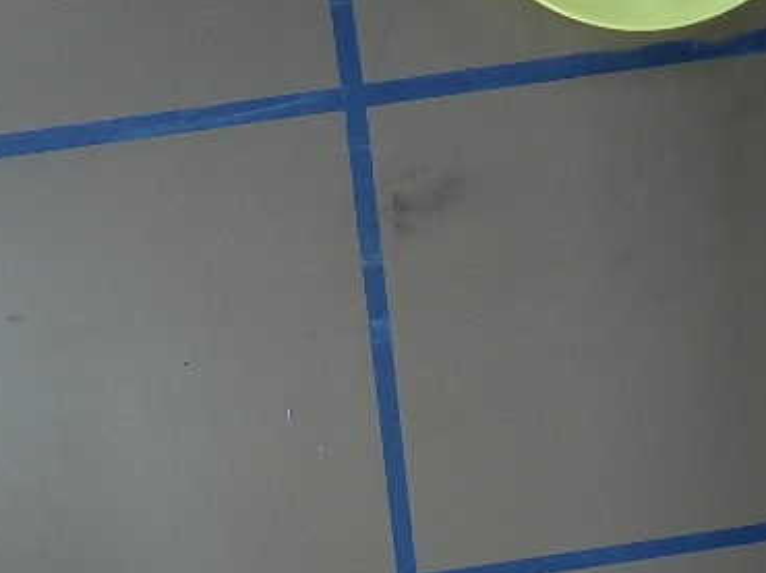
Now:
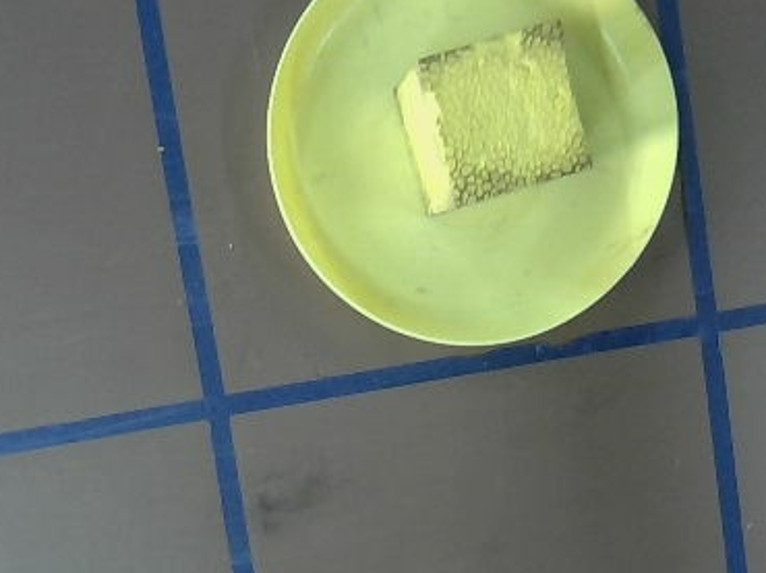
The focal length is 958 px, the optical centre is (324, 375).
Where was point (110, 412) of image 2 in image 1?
[243, 98]
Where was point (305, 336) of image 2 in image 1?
[450, 21]
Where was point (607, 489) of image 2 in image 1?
[750, 201]
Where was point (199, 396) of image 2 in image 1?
[336, 84]
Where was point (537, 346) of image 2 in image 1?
[693, 43]
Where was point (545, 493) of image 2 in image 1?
[686, 203]
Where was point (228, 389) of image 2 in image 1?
[367, 78]
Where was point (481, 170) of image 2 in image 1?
out of view
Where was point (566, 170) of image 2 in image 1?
out of view
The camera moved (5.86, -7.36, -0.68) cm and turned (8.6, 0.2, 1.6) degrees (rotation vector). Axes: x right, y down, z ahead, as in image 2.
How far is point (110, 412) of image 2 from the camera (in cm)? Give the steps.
In image 1: (243, 98)
Lens distortion: small
Without the rotation = (243, 98) rotated by (-8.6, -0.2, -1.6) degrees = (237, 251)
Disparity in y = 251 − 412 = -161 px
Pixels from centre = 251 − 375 = -124 px
Depth = (focal length × move down − pixels from centre × move ahead) / disparity = (958 × (-7.36) − (-124) × (-0.68)) / (-161) = (-7050.88 − 84.32) / (-161) = -7135.2 / (-161) = 44.3 cm
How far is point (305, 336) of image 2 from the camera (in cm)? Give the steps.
In image 1: (450, 21)
Lens distortion: small
Without the rotation = (450, 21) rotated by (-8.6, -0.2, -1.6) degrees = (434, 174)
Disparity in y = 174 − 336 = -162 px
Pixels from centre = 174 − 375 = -201 px
Depth = (focal length × move down − pixels from centre × move ahead) / disparity = (958 × (-7.36) − (-201) × (-0.68)) / (-162) = (-7050.88 − 136.68) / (-162) = -7187.56 / (-162) = 44.4 cm
